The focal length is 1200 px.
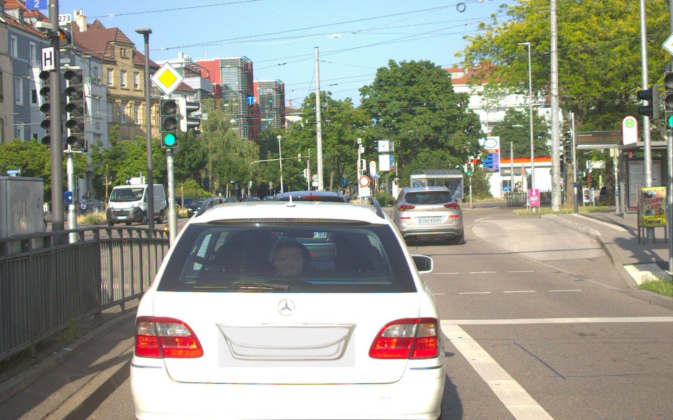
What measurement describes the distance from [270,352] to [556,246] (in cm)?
2399

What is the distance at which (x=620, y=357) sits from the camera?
36.3ft

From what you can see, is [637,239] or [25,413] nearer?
[25,413]

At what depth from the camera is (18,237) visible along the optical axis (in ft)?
29.7

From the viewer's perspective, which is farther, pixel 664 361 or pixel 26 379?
pixel 664 361

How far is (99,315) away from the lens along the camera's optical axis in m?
11.8

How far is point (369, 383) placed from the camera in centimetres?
596

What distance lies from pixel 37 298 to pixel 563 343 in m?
5.46

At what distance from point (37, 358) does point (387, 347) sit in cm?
429

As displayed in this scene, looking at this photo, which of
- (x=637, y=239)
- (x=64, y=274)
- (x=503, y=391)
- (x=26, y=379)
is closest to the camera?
(x=26, y=379)

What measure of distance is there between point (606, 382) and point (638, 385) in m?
0.28

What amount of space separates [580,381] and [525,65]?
191 ft

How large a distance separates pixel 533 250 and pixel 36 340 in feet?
67.7

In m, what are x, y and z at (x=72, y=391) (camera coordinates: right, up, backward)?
(-1.88, -1.33, -8.62)

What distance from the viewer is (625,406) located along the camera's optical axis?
28.5 feet

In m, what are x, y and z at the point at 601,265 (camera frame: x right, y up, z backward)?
(5.11, -1.14, -23.00)

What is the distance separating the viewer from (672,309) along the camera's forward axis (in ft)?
51.1

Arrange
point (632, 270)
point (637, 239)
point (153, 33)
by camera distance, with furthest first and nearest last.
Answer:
point (637, 239)
point (153, 33)
point (632, 270)

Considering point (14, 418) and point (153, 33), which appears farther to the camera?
point (153, 33)

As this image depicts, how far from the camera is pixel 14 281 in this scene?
8704 millimetres

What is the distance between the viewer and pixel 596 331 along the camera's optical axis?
1316cm

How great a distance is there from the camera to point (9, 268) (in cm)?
862

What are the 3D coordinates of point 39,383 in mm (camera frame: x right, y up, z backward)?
(-2135, -1281, -8705)
